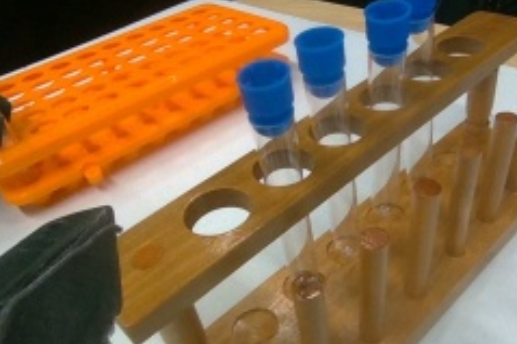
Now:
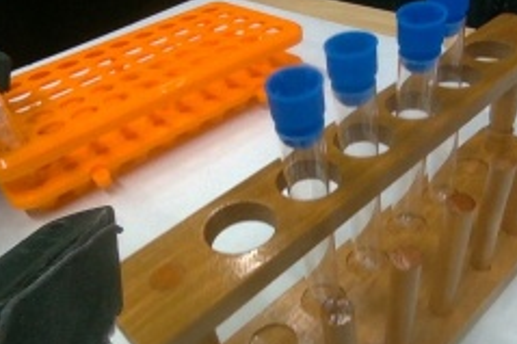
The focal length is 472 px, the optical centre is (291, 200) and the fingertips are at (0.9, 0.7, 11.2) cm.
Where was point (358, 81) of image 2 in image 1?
[327, 73]
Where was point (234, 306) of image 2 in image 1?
[211, 283]
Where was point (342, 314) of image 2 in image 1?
[312, 290]
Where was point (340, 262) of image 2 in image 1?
[320, 251]
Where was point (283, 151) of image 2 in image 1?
[257, 141]
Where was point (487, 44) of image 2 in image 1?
[460, 40]
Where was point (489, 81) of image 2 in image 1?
[459, 74]
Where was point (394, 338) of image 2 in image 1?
[367, 318]
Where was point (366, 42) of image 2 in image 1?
[334, 36]
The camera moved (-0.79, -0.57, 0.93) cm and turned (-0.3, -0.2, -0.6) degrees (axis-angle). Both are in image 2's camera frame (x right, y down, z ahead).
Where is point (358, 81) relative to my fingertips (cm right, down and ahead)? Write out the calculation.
Match in image 1: (327, 73)
Lens distortion: small
Corrected for the turn = (327, 73) rotated by (0.3, 0.2, 0.6) degrees = (330, 71)
Shift in x = 330 - 358 = -28 px
Pixels from centre = 330 - 291 = 39 px
Depth = (focal length * move right - pixels from centre * move ahead) / shift = (472 * (-0.79) - 39 * 0.93) / (-28) = (-372.88 - 36.27) / (-28) = -409.15 / (-28) = 14.6 cm
Right of the camera = (x - centre x) * depth / focal length = (358 - 291) * 14.6 / 472 = 2.1 cm
Down from the camera = (y - centre y) * depth / focal length = (81 - 200) * 14.6 / 472 = -3.7 cm
Offset = (right, down, depth) - fingertips = (2.1, -3.7, 14.6) - (0.9, 0.7, 11.2) = (1.2, -4.4, 3.4) cm
If I closed now, would that point be between the fingertips? no
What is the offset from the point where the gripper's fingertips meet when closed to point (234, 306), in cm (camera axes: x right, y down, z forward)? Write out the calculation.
Match in image 1: (211, 283)
Lens distortion: small
Corrected for the turn = (211, 283) rotated by (0.3, 0.2, 0.6) degrees = (212, 280)
Shift in y = 280 - 306 = -26 px
Pixels from centre = 280 - 200 = 80 px
Depth = (focal length * move down - pixels from centre * move ahead) / shift = (472 * (-0.57) - 80 * 0.93) / (-26) = (-269.04 - 74.4) / (-26) = -343.44 / (-26) = 13.2 cm
Right of the camera = (x - centre x) * depth / focal length = (234 - 291) * 13.2 / 472 = -1.6 cm
Down from the camera = (y - centre y) * depth / focal length = (306 - 200) * 13.2 / 472 = 3.0 cm
Offset = (right, down, depth) - fingertips = (-1.6, 3.0, 13.2) - (0.9, 0.7, 11.2) = (-2.5, 2.3, 2.0) cm
If I closed now, would that point be between the fingertips? no
